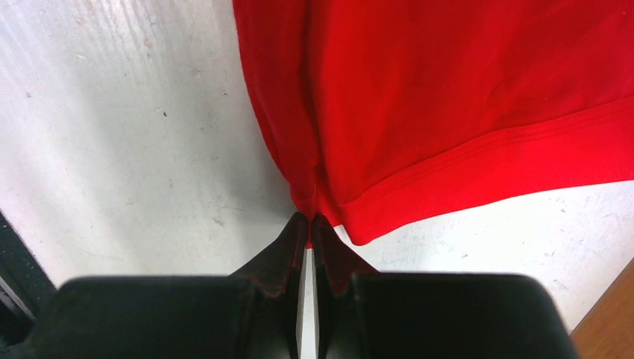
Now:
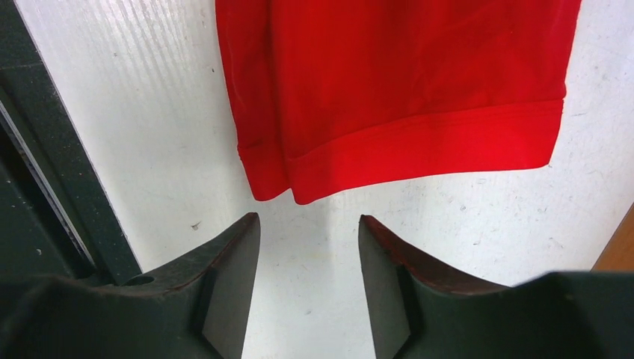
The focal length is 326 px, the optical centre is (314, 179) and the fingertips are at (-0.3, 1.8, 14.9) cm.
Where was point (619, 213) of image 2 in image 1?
[629, 254]
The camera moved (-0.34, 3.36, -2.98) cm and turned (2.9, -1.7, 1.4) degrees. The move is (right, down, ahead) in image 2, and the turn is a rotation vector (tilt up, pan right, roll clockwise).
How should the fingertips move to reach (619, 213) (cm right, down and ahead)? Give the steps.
Same point in image 1: (629, 254)
Lens distortion: small
Corrected for the turn = (629, 254) rotated by (-2.9, 1.7, -1.4) degrees = (655, 266)
Parallax in y = 266 - 213 = 53 px
Pixels from centre = 266 - 179 = 87 px
Depth = (focal length · move down - pixels from centre · move ahead) / parallax = (326 · 3.36 - 87 · (-2.98)) / 53 = (1095.36 - (-259.26)) / 53 = 1354.62 / 53 = 25.6 cm
Right of the camera ≈ 24.3 cm
Down from the camera ≈ 2.8 cm
Offset = (right, down, depth) - fingertips = (24.3, 2.8, 25.6) - (-0.3, 1.8, 14.9) = (24.6, 1.0, 10.7) cm
Between the fingers? no
